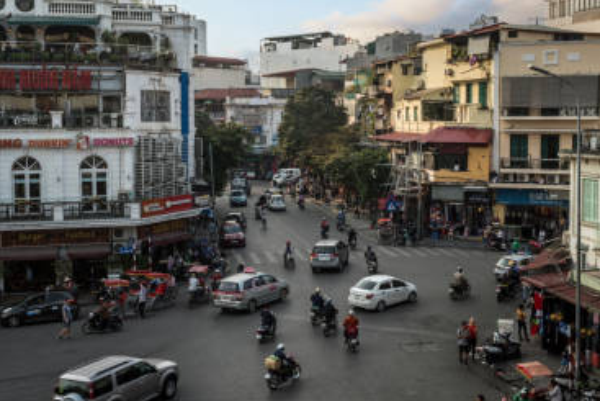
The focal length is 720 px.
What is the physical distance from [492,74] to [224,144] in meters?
24.9

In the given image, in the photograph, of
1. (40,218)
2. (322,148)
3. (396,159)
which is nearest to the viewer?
(40,218)

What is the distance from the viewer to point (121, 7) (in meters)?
45.0

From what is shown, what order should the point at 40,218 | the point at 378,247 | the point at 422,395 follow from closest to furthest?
1. the point at 422,395
2. the point at 40,218
3. the point at 378,247

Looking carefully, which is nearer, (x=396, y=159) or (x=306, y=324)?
(x=306, y=324)

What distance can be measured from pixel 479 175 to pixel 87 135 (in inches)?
1112

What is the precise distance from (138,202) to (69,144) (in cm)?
453

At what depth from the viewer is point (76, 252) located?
37.2m

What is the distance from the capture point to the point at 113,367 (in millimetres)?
19824

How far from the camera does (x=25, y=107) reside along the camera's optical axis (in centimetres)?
3871

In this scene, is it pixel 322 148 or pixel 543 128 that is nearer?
pixel 543 128

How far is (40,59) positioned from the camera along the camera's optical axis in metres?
38.2

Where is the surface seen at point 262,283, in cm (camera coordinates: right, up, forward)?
(-159, -361, 3194)

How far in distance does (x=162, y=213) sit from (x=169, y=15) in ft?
50.8

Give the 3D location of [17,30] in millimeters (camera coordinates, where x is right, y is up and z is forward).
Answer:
(-16237, 9849, 42885)

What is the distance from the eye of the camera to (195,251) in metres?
42.6

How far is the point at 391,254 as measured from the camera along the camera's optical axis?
45.1 m

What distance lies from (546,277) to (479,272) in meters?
12.4

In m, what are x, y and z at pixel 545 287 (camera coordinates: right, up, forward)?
(8.65, -3.07, 24.96)

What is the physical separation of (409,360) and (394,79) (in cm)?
5022

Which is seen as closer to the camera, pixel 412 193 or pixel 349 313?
pixel 349 313

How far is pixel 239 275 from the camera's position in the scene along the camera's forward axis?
32.0m

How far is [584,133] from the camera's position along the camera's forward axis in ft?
87.5
